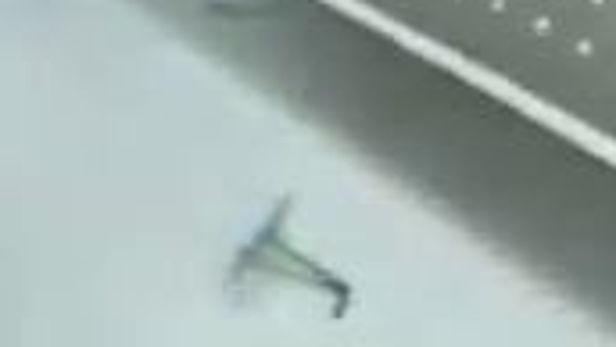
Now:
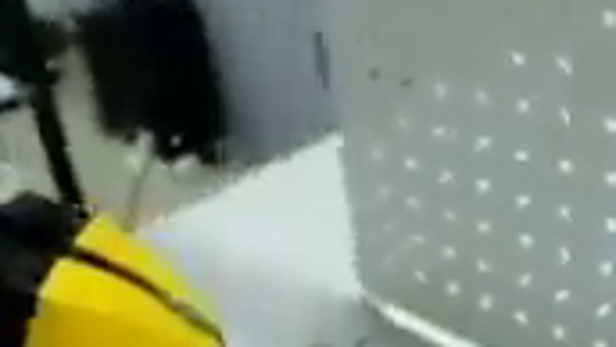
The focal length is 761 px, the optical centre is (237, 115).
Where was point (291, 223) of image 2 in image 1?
out of view
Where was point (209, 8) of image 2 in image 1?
out of view
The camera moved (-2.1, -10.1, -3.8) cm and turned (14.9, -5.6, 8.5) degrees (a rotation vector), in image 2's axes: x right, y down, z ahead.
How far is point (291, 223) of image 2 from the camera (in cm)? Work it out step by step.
Match in image 1: out of view, so can't triangulate
Depth by eye ≈ 65.2 cm
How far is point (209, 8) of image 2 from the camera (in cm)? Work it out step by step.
Match in image 1: out of view, so can't triangulate
Depth by eye ≈ 269.4 cm
